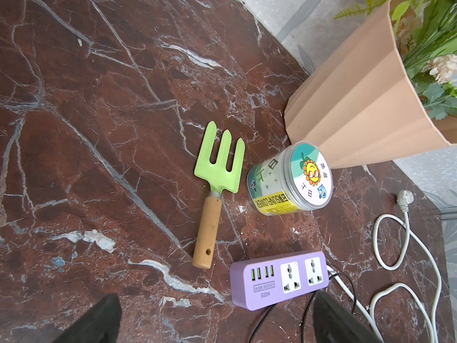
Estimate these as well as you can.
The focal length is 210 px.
The distance separating the green garden fork from the fingertips is 20.8cm.
The distance separating the purple power strip from the fingertips is 19.8cm.
